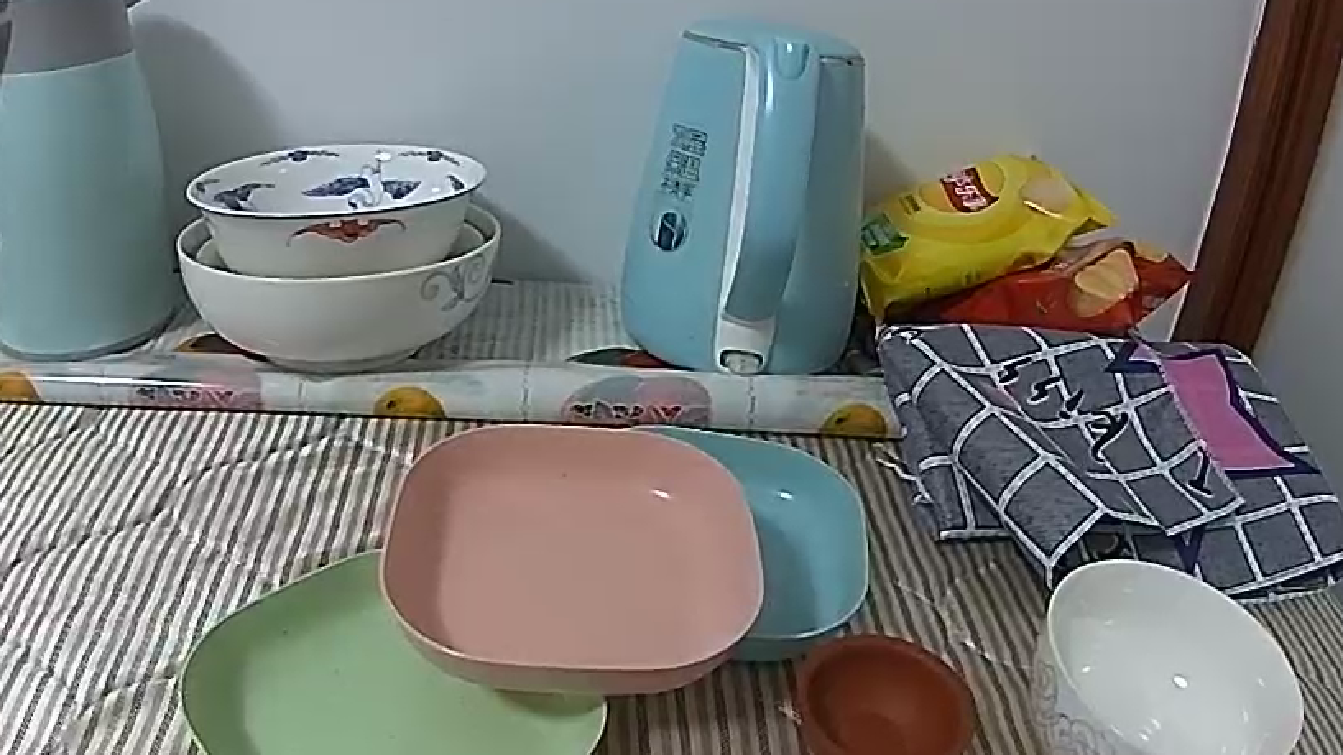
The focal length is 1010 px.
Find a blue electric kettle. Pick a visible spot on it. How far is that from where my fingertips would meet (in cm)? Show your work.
Where the fingertips would meet: pixel (629, 752), depth ≈ 13.1 cm
Blue electric kettle: pixel (743, 232), depth ≈ 49.2 cm
Ahead = object depth - fingertip depth = 49.2 - 13.1 = 36.1 cm
Right of the fingertips ≈ 5.6 cm
Down from the fingertips ≈ -16.3 cm
Straight-line distance = √(ahead² + right² + down²) = √(36.1² + 5.6² + (-16.3)²) = 40.0 cm
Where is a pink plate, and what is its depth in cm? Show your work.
Location: (543, 560)
Edge pixels: (386, 550), (760, 569)
Size in the image = √((760 - 386)² + (569 - 550)²) = 374 px
Real size ≈ 14.4 cm
Depth = focal length · real size / size in the image = 1010 · 14.4 / 374 = 38.9 cm
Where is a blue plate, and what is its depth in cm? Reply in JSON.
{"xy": [807, 514], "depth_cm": 49.2}
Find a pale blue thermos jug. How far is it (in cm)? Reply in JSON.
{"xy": [76, 232], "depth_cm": 52.5}
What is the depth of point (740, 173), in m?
0.50
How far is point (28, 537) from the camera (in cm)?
43.8
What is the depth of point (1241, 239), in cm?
69.9
